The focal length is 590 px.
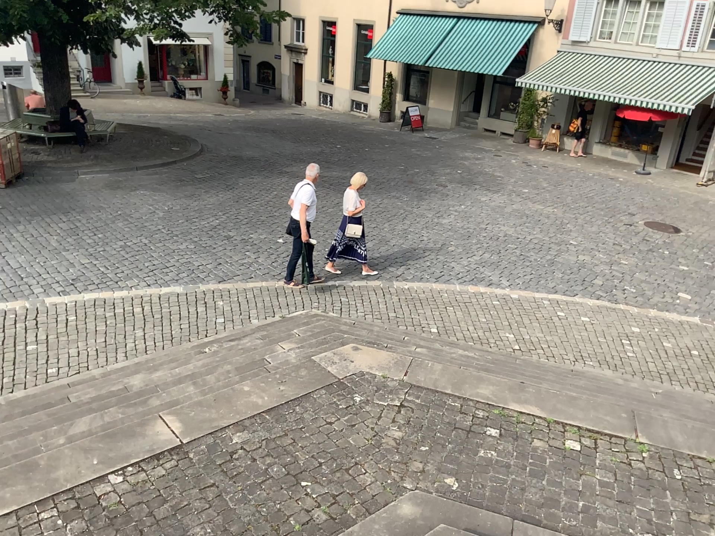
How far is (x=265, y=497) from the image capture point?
10.2 feet

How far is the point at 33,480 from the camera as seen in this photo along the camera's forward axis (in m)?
3.14

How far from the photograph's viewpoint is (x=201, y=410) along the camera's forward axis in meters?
3.86

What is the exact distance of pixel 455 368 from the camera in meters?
4.48

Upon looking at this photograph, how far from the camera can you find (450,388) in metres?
4.22

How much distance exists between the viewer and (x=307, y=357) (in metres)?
4.58

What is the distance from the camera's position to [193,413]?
12.5 feet

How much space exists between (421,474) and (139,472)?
1575 mm

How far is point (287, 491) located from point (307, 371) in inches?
50.1

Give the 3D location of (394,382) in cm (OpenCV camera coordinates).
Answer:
(30, 82, 424)

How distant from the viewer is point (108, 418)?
3.88m

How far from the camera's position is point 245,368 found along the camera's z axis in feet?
14.8

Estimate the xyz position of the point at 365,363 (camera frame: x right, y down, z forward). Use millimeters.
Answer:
(107, 713, 4469)

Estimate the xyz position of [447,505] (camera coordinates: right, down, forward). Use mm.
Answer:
(480, 1194, 2988)
